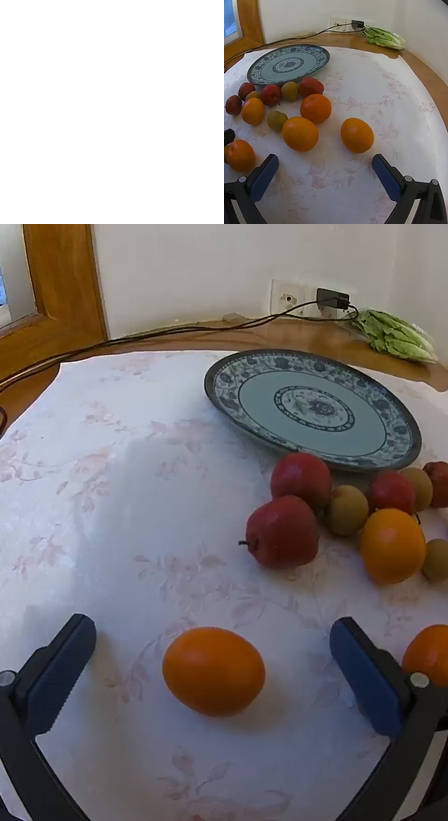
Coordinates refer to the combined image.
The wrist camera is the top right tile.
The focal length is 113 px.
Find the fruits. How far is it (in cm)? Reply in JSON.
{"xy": [300, 134], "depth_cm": 9.9}
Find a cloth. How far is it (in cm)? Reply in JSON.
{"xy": [362, 91], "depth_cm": 16.9}
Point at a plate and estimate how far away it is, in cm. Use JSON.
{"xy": [289, 63], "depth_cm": 21.3}
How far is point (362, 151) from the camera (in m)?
0.102
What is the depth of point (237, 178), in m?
0.093
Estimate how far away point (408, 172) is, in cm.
9.9
